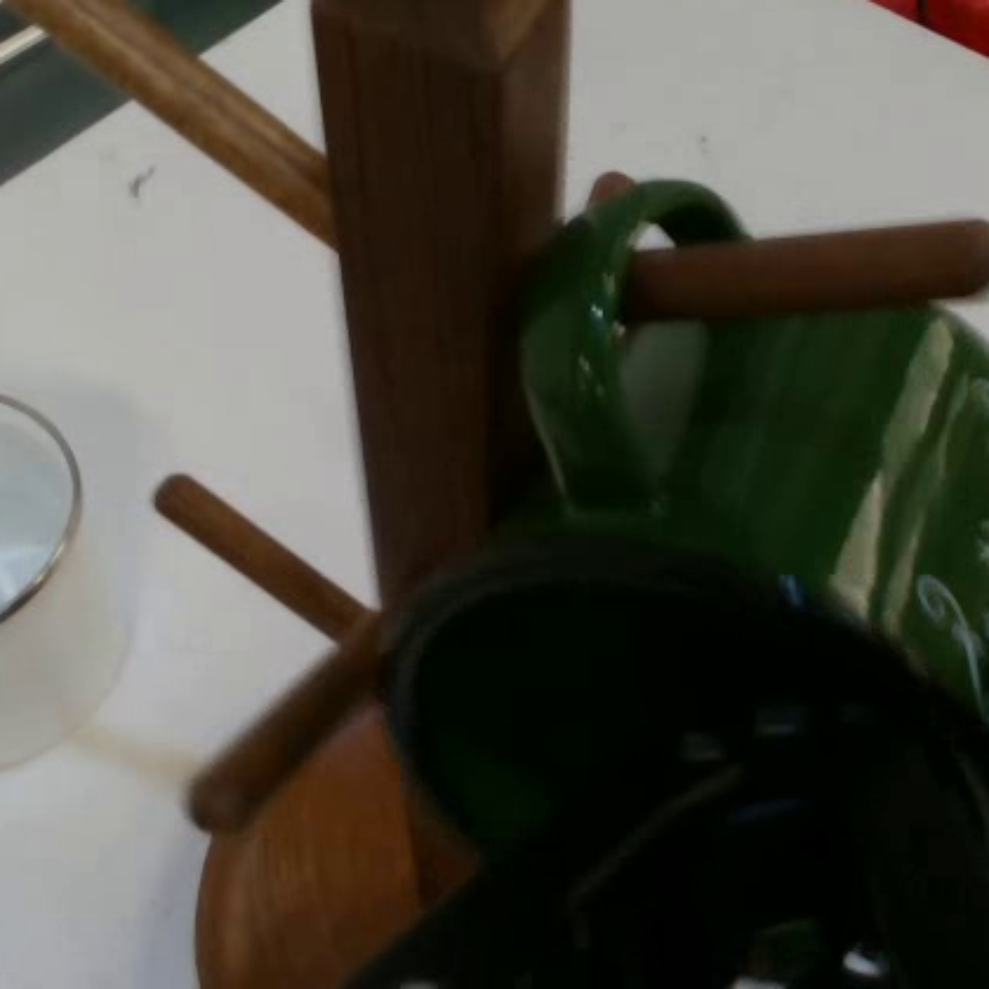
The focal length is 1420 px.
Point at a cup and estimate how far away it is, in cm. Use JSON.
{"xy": [34, 629], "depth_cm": 38.0}
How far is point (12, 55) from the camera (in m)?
0.736
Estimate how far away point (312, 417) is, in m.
0.509
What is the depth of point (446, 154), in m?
0.171
